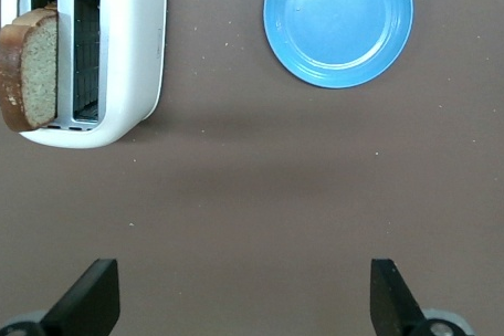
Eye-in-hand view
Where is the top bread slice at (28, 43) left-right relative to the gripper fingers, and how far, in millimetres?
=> left by 201 millimetres
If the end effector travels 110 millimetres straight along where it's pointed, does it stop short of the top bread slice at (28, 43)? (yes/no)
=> yes
